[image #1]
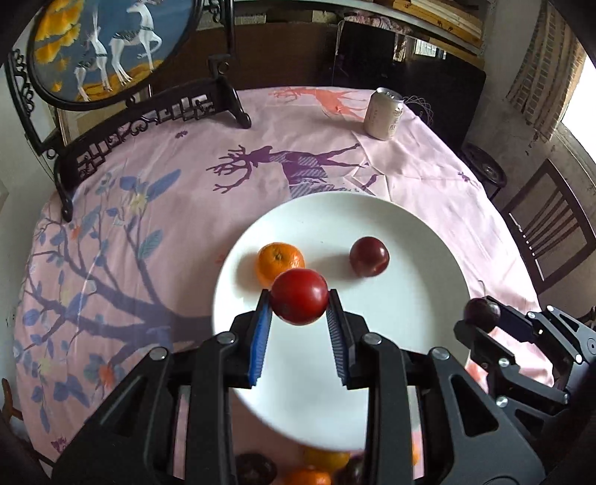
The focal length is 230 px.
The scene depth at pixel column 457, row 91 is 968 mm.
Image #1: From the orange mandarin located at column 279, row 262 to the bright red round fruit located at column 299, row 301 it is 90 mm.
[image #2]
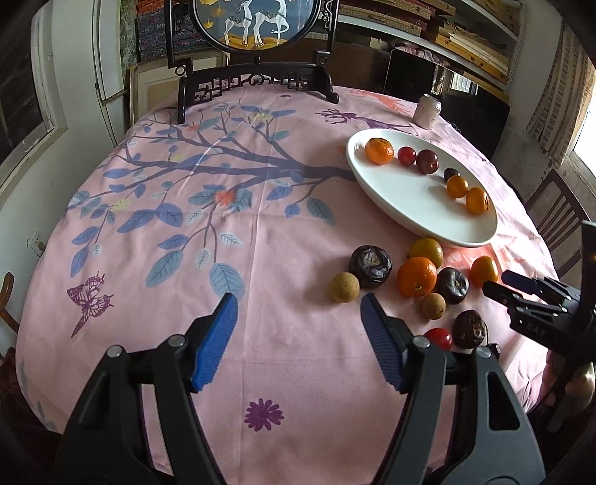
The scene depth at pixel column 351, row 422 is 122 mm.
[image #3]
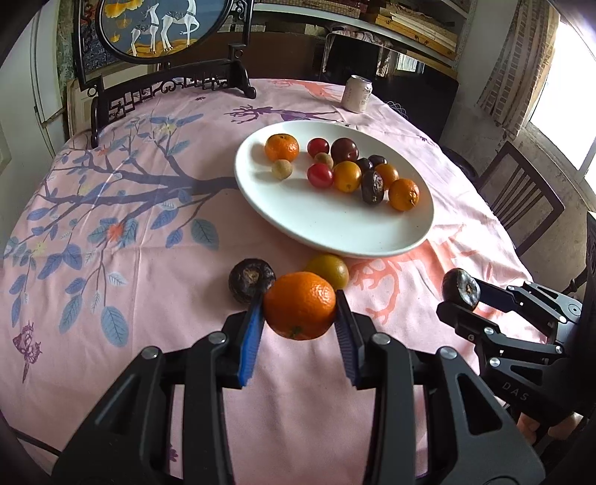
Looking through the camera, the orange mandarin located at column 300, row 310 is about 101 mm away.
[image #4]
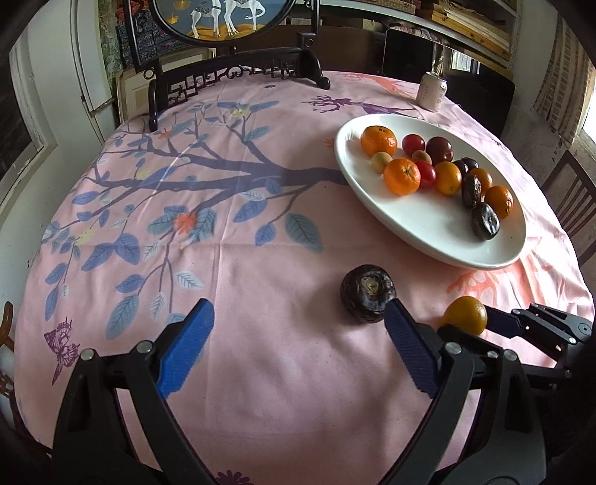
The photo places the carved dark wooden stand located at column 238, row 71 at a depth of 395 mm.
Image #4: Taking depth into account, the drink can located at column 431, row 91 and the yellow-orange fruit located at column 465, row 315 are 495 mm apart.
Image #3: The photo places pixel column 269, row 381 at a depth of 146 mm.
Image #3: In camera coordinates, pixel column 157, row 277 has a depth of 178 mm.
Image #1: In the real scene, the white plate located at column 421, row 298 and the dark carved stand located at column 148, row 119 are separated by 496 mm, point to point.
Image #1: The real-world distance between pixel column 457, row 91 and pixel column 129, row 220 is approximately 1696 mm.
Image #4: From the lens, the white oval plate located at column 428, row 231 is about 191 mm away.
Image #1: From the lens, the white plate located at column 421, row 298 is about 218 mm away.
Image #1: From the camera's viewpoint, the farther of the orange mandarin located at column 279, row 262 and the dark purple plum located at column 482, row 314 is the orange mandarin.
